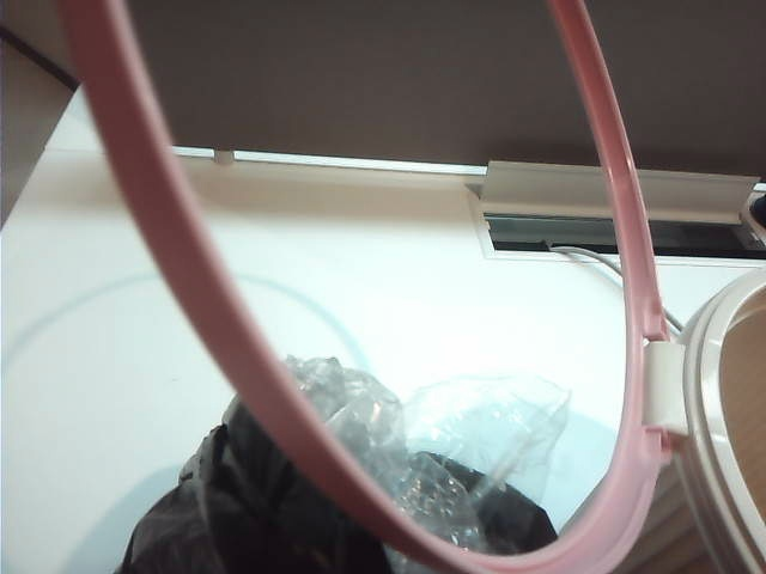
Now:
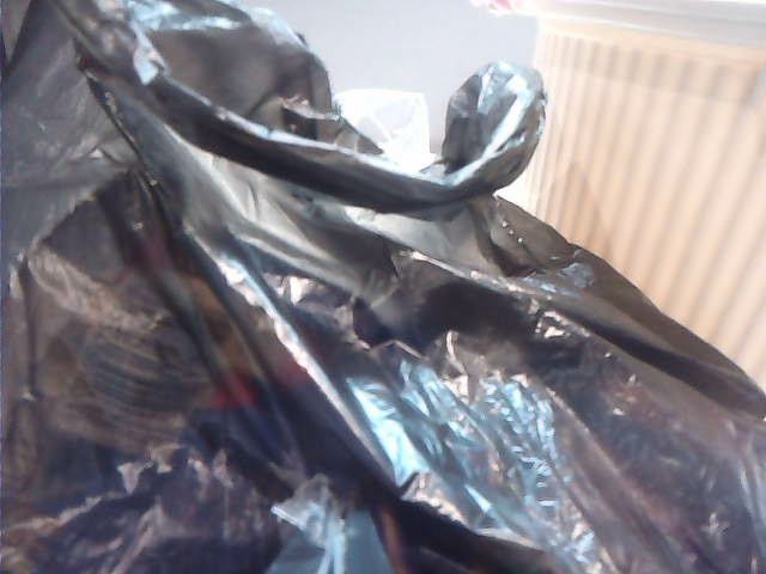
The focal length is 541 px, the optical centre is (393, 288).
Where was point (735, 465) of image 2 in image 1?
out of view
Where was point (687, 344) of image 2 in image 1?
out of view
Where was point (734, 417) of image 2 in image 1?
out of view
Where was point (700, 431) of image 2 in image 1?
out of view
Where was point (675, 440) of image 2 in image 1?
out of view
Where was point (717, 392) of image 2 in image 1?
out of view
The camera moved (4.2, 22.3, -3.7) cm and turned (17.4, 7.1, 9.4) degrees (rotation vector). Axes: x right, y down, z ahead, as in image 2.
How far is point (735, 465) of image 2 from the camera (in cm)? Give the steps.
Match in image 1: out of view, so can't triangulate
Depth ≈ 14.3 cm
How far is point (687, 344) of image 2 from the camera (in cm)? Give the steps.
Match in image 1: out of view, so can't triangulate
Depth ≈ 17.6 cm
